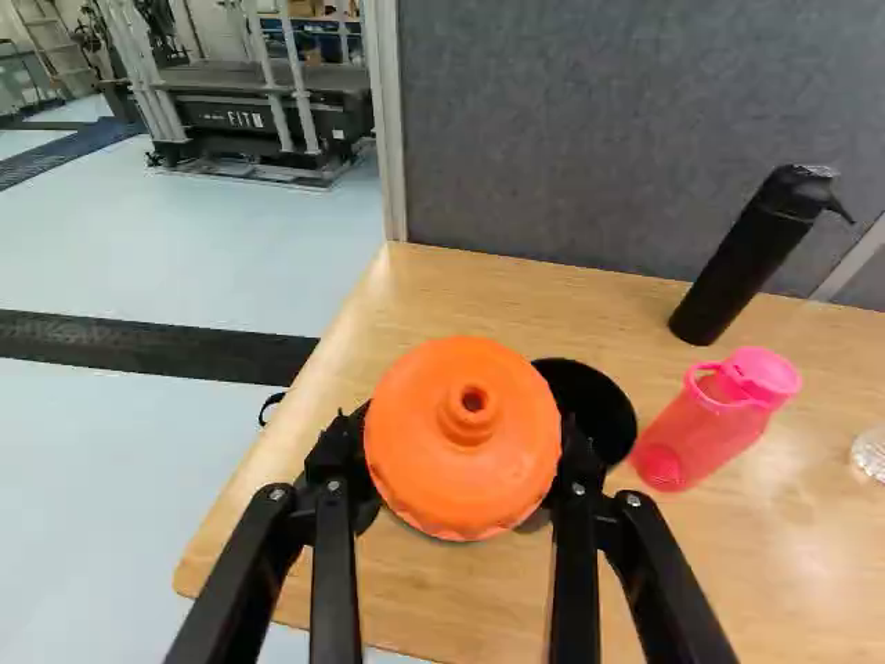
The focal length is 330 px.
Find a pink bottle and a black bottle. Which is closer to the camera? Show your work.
Pink bottle: pixel (723, 407), depth ≈ 24.8 cm
Black bottle: pixel (794, 194), depth ≈ 36.3 cm
Comparison: 24.8 < 36.3
Closer: pink bottle
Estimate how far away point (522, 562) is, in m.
0.301
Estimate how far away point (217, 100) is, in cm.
219.6
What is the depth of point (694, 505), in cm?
34.6
